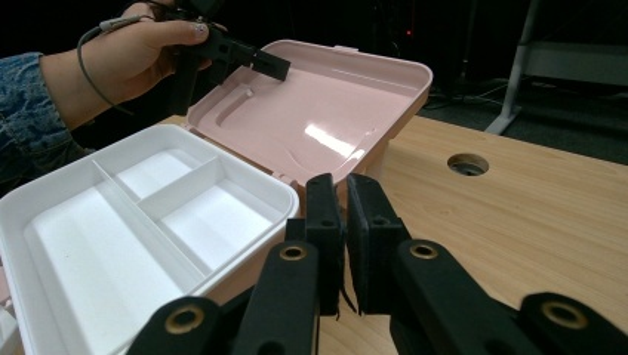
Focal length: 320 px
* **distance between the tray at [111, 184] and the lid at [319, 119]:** 194 mm
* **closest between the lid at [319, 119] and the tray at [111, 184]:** The tray
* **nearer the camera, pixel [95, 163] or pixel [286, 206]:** Pixel [286, 206]
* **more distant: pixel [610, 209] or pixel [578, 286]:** Pixel [610, 209]
